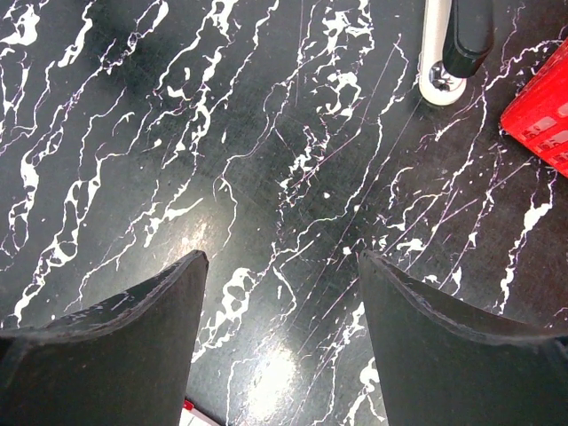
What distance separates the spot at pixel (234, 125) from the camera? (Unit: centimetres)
It's about 30.3cm away.
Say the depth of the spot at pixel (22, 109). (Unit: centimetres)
Somewhere near 31.8cm.
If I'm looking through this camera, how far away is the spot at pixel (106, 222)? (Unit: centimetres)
About 30.3cm from the camera.
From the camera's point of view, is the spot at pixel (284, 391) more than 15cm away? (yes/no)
yes
